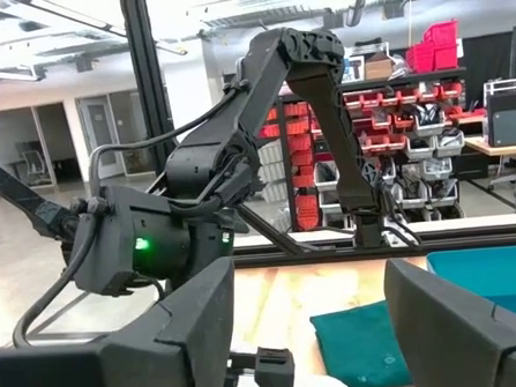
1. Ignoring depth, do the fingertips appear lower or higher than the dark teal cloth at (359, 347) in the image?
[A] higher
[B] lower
A
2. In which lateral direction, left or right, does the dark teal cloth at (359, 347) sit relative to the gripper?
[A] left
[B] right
B
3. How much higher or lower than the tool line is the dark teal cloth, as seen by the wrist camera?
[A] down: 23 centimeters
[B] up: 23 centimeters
A
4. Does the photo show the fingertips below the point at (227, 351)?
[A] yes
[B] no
B
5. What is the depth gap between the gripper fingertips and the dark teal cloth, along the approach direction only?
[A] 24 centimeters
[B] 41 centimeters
A
